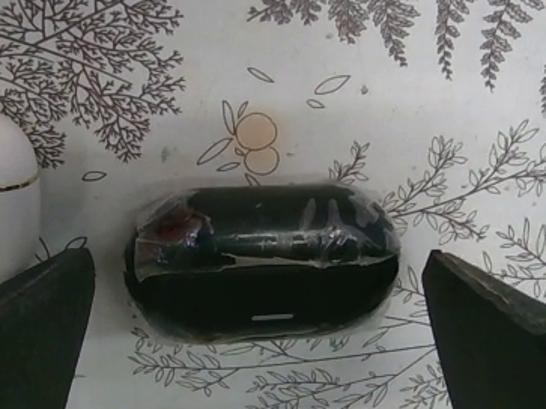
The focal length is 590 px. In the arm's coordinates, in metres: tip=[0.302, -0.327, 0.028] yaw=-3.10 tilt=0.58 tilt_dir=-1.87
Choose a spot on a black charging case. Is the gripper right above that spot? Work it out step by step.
Black charging case: at (226, 263)
Spot straight below the gripper: (258, 266)
Gap right in the image: about -0.011 m
Gap up in the image: about 0.009 m
Image right, in the arm's axes = (cos(yaw), sin(yaw)) = (cos(-3.10), sin(-3.10)) = (-0.999, -0.042)
Image up, in the arm's axes = (-sin(yaw), cos(yaw)) = (0.042, -0.999)
Move = gap right * image right + gap up * image up = -0.011 * (-0.999, -0.042) + 0.009 * (0.042, -0.999) = (0.011, -0.009) m
Target = tip + move = (0.302, -0.327) + (0.011, -0.009) = (0.313, -0.336) m
Length of the move = sqrt(0.011^2 + (-0.009)^2) = 0.014 m
Lined up (within 0.02 m)? 0.014 < 0.02, so yes
